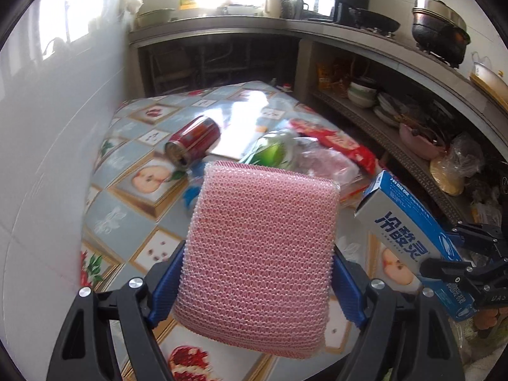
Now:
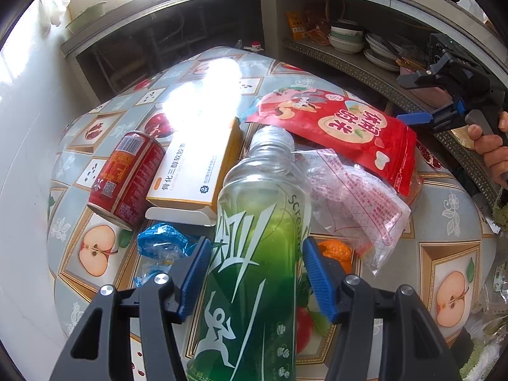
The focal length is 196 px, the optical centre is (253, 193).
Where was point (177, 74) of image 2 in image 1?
[225, 94]
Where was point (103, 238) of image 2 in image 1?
[159, 173]
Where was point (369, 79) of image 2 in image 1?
[372, 130]
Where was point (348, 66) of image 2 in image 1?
[357, 117]
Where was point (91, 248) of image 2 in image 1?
[146, 176]
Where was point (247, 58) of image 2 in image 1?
[279, 95]
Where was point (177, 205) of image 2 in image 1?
[225, 158]
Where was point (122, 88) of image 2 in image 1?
[164, 90]
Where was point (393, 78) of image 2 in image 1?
[393, 132]
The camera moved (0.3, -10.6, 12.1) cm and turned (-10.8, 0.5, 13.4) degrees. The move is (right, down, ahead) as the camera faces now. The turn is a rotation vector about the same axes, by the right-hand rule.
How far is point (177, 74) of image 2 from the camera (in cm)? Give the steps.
In image 1: (225, 94)
Lens distortion: too large to triangulate
Depth ≈ 37.6 cm
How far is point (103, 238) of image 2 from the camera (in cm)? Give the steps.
In image 1: (159, 173)
Lens distortion: too large to triangulate
Depth ≈ 17.7 cm
